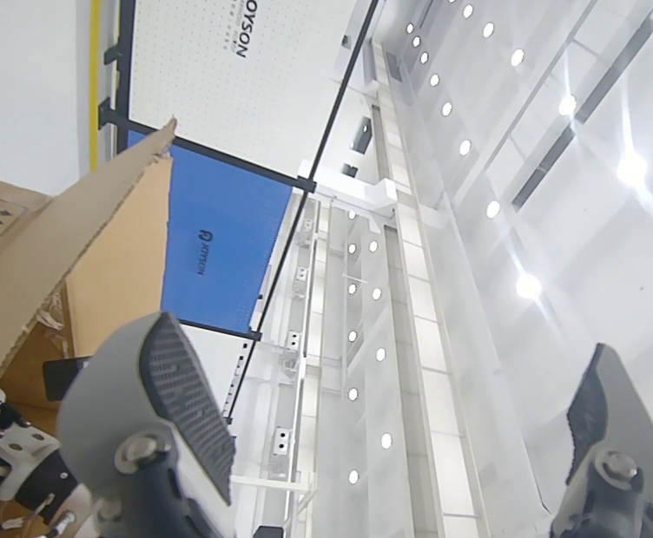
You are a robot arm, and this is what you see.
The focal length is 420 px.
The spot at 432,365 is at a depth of 562 centimeters.
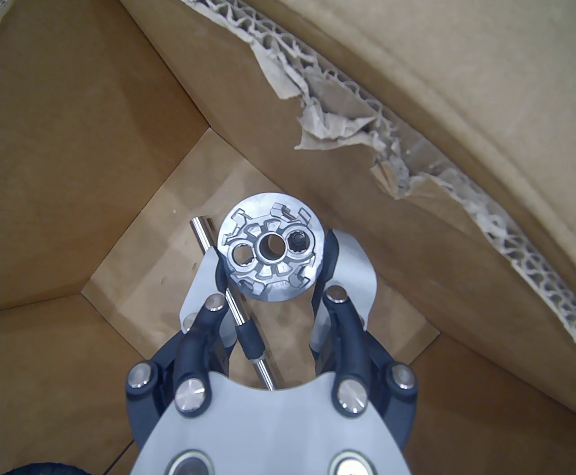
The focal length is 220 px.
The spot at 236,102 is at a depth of 10 centimeters.
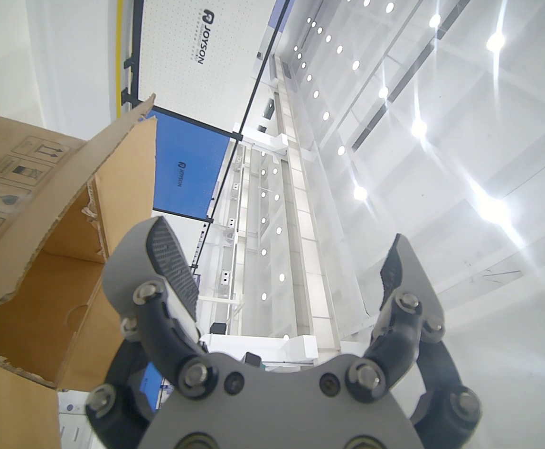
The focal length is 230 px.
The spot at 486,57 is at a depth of 304 centimeters.
